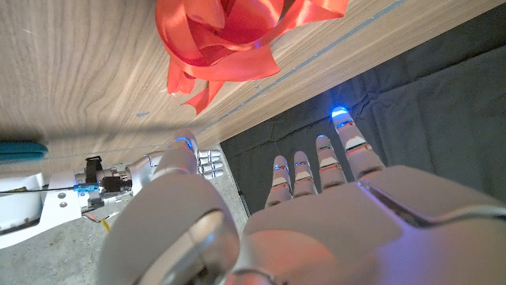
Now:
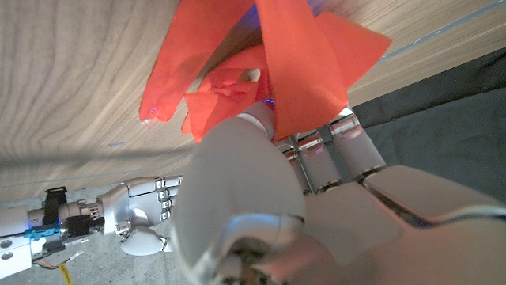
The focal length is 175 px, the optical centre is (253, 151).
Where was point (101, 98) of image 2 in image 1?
[128, 64]
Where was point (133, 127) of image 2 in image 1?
[156, 96]
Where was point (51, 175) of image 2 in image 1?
[95, 147]
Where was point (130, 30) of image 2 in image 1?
out of view
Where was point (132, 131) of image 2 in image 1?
[155, 99]
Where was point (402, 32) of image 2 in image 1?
out of view
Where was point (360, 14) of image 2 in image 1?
out of view
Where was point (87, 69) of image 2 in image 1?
[115, 34]
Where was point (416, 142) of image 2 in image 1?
[444, 102]
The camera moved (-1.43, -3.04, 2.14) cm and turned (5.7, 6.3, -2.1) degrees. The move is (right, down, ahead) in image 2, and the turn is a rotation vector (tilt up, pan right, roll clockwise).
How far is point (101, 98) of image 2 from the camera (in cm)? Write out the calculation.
In image 1: (128, 64)
Lens distortion: small, but non-square pixels can throw off triangulation
Depth ≈ 17.2 cm
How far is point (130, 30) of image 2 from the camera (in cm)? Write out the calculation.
In image 1: out of view, so can't triangulate
Depth ≈ 11.5 cm
